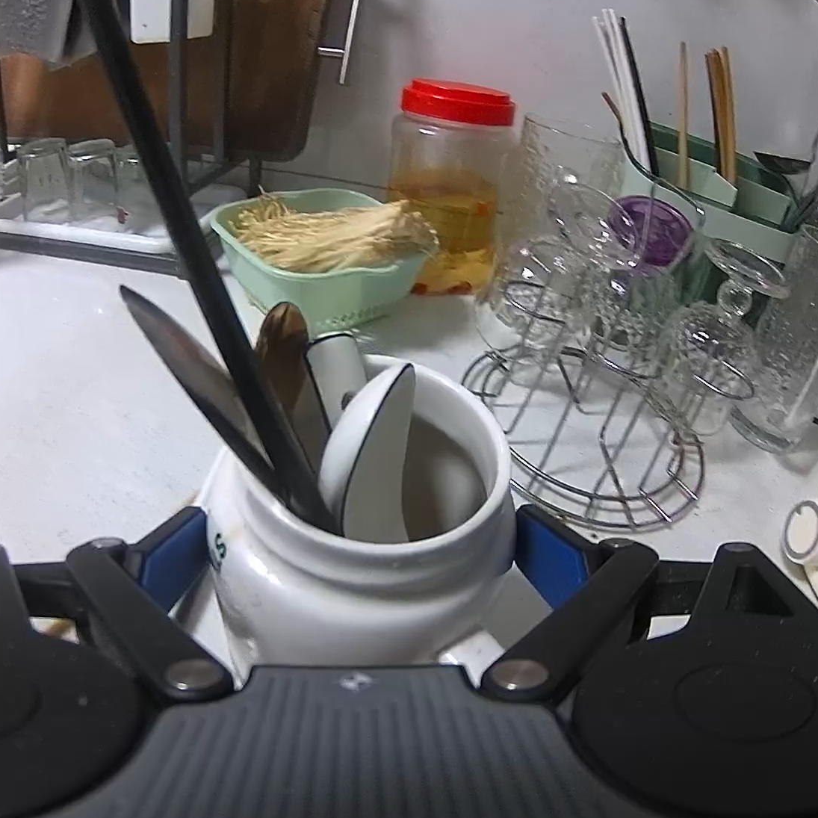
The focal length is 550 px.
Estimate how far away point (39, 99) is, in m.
0.460
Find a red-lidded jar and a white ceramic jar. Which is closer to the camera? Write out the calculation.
Red-lidded jar: at (451, 131), depth ≈ 37.9 cm
White ceramic jar: at (302, 596), depth ≈ 9.8 cm
Compare the depths: 9.8 < 37.9
Answer: white ceramic jar
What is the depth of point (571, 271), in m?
0.304
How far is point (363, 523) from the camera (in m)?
0.108
